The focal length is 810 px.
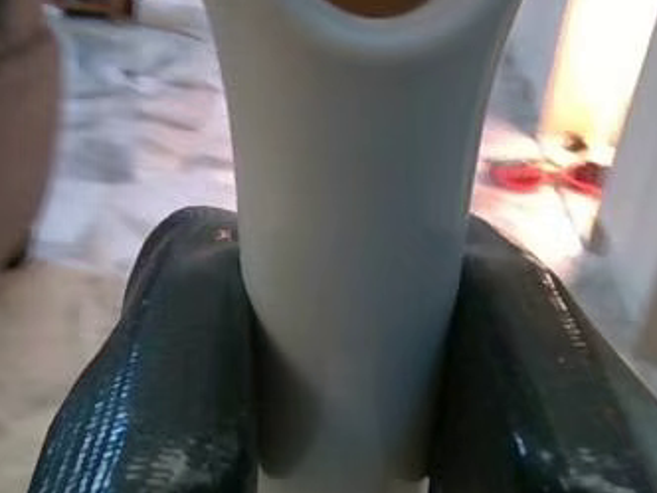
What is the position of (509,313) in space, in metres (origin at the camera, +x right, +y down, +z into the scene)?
(0.016, 0.006, 0.073)

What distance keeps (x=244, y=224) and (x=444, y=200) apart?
18 millimetres

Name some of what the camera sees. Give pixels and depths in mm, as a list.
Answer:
- broom handle [367,115]: 60 mm

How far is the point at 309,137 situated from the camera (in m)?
0.061

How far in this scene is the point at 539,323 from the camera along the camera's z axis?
71 mm

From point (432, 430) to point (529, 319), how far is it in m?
0.019

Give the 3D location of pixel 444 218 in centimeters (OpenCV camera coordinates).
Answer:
(1.0, -0.2, 6.8)

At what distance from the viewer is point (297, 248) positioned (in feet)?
0.220

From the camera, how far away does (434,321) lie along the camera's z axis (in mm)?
74

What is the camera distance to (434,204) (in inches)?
2.59

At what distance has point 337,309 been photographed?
7.0 centimetres

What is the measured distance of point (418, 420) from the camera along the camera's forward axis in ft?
0.267

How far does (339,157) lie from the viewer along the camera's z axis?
62 mm

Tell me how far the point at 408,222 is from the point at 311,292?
10 mm
